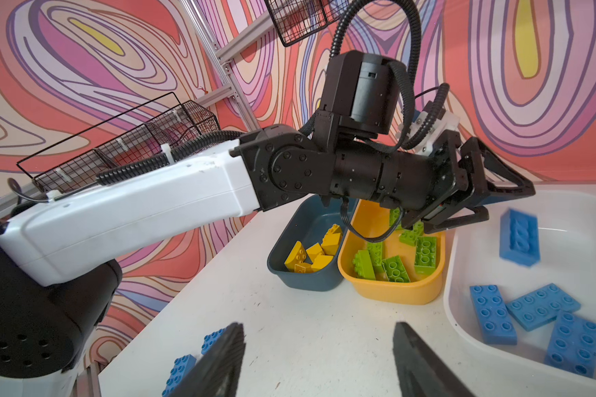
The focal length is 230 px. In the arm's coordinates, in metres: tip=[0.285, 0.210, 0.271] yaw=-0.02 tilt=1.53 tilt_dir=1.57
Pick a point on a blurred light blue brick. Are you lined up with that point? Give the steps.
Blurred light blue brick: pixel (520, 237)
Spot straight below the gripper: below the image
Gap right in the image ≈ 0.213 m
Gap up in the image ≈ 0.176 m
Image right, in the arm's axes = (cos(yaw), sin(yaw)) = (cos(-0.02), sin(-0.02)) = (1.000, -0.020)
Image up, in the arm's axes = (-sin(yaw), cos(yaw)) = (0.020, 1.000)
Move = gap right · image right + gap up · image up = 0.213 · (1.000, -0.020) + 0.176 · (0.020, 1.000) = (0.217, 0.172) m
Target = tip + move = (0.285, 0.210) + (0.217, 0.172) = (0.502, 0.382) m
Distance to move = √(0.217² + 0.172²) = 0.277 m
Lined up (within 0.02 m)? 0.277 ≥ 0.02, so no
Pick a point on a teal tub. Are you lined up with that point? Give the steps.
Teal tub: pixel (301, 280)
Spot straight below the gripper: below the image
Gap right in the image ≈ -0.107 m
Gap up in the image ≈ 0.245 m
Image right, in the arm's axes = (cos(yaw), sin(yaw)) = (cos(-0.02), sin(-0.02)) = (1.000, -0.020)
Image up, in the arm's axes = (-sin(yaw), cos(yaw)) = (0.020, 1.000)
Move = gap right · image right + gap up · image up = -0.107 · (1.000, -0.020) + 0.245 · (0.020, 1.000) = (-0.102, 0.247) m
Target = tip + move = (0.285, 0.210) + (-0.102, 0.247) = (0.183, 0.457) m
Distance to move = √((-0.102)² + 0.247²) = 0.267 m
Lined up (within 0.02 m)? 0.267 ≥ 0.02, so no
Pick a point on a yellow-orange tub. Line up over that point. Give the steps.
Yellow-orange tub: pixel (391, 292)
Spot straight below the gripper: below the image
Gap right in the image ≈ 0.037 m
Gap up in the image ≈ 0.173 m
Image right, in the arm's axes = (cos(yaw), sin(yaw)) = (cos(-0.02), sin(-0.02)) = (1.000, -0.020)
Image up, in the arm's axes = (-sin(yaw), cos(yaw)) = (0.020, 1.000)
Move = gap right · image right + gap up · image up = 0.037 · (1.000, -0.020) + 0.173 · (0.020, 1.000) = (0.040, 0.172) m
Target = tip + move = (0.285, 0.210) + (0.040, 0.172) = (0.325, 0.382) m
Distance to move = √(0.040² + 0.172²) = 0.177 m
Lined up already (within 0.02 m)? 0.177 ≥ 0.02, so no
